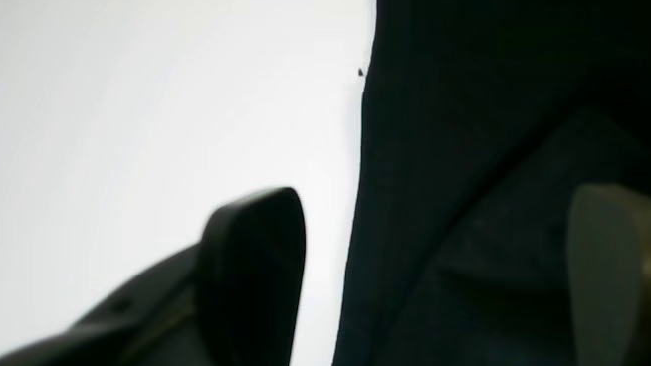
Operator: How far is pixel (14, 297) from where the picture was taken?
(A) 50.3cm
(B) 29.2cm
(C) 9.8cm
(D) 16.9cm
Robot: (B)
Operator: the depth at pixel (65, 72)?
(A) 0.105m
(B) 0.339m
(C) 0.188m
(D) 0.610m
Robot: (B)
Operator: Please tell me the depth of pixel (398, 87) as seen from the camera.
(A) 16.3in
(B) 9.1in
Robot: (B)
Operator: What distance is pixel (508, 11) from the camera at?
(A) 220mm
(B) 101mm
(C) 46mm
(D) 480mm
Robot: (A)
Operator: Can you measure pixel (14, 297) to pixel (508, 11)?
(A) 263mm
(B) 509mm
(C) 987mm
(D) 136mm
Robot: (A)
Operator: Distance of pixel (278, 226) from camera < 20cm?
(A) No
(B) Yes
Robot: (B)
